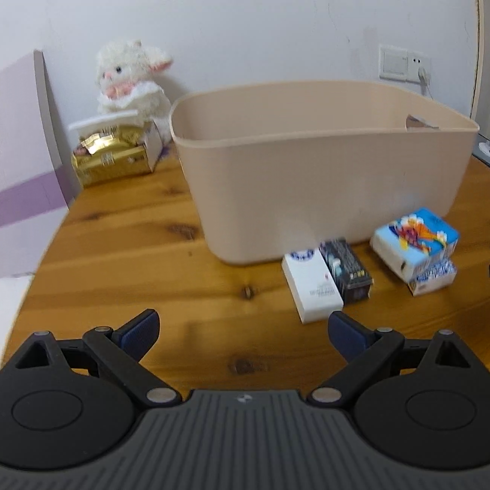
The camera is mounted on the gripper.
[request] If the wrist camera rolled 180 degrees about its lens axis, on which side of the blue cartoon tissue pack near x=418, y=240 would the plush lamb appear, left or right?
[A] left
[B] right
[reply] [B]
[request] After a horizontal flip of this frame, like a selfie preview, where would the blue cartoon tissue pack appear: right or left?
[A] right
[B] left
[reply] [B]
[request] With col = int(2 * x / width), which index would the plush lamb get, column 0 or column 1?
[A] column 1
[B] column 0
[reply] [B]
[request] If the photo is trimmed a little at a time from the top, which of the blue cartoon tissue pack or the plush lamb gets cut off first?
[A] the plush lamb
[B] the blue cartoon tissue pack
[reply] [A]
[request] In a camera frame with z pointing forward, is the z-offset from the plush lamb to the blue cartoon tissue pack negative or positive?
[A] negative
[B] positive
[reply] [A]
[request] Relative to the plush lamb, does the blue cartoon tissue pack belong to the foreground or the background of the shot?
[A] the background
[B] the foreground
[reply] [B]
